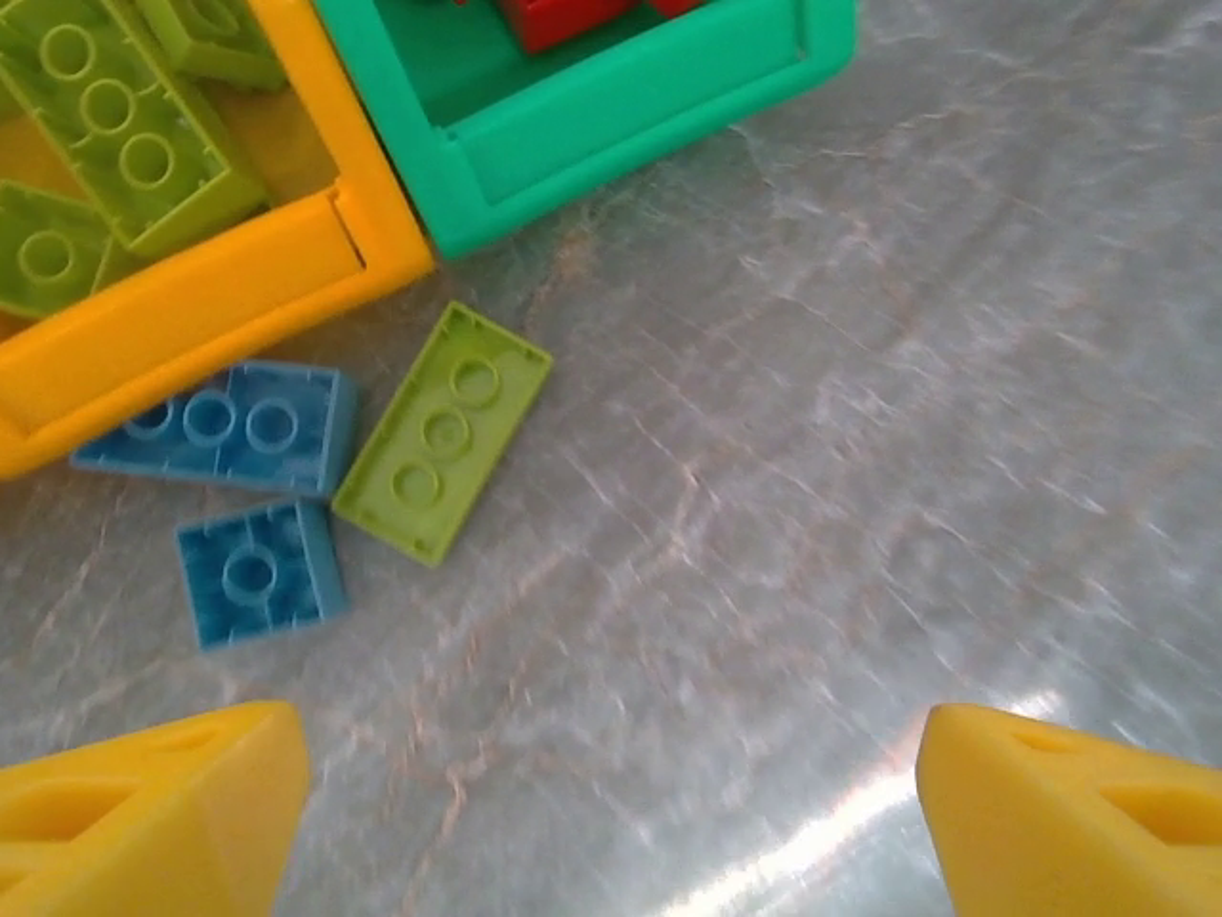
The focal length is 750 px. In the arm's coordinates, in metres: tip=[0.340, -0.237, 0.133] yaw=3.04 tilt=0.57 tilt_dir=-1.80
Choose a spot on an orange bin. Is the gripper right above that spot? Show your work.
Orange bin: pixel (210, 316)
Spot straight below the gripper: (582, 633)
Error right in the picture ≈ -0.087 m
Error up in the picture ≈ 0.078 m
Picture right, in the arm's axes = (cos(yaw), sin(yaw)) = (cos(3.04), sin(3.04)) = (-0.995, 0.101)
Picture up, in the arm's axes = (-sin(yaw), cos(yaw)) = (-0.101, -0.995)
Move = error right · picture right + error up · picture up = -0.087 · (-0.995, 0.101) + 0.078 · (-0.101, -0.995) = (0.079, -0.086) m
Target = tip + move = (0.340, -0.237) + (0.079, -0.086) = (0.419, -0.323) m
Length of the move = √(0.079² + (-0.086)²) = 0.117 m
Lined up (within 0.02 m)? 0.117 ≥ 0.02, so no
